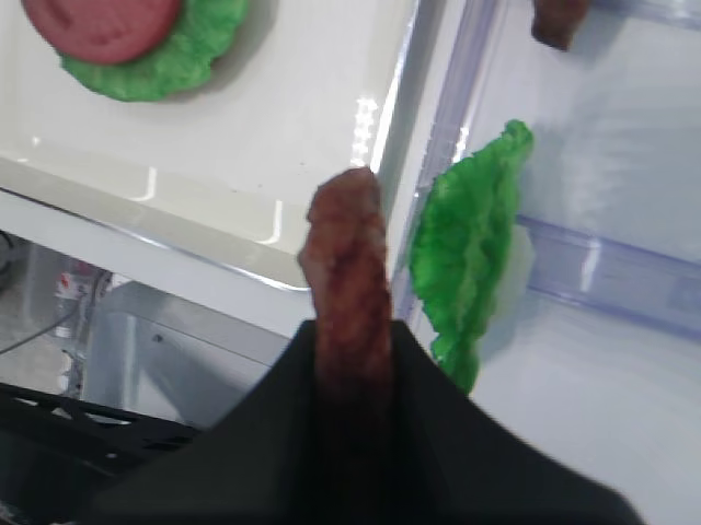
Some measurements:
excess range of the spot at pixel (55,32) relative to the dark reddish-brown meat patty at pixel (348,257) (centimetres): 17.0
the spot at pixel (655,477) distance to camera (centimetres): 25.7
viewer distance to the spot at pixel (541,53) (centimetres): 23.4
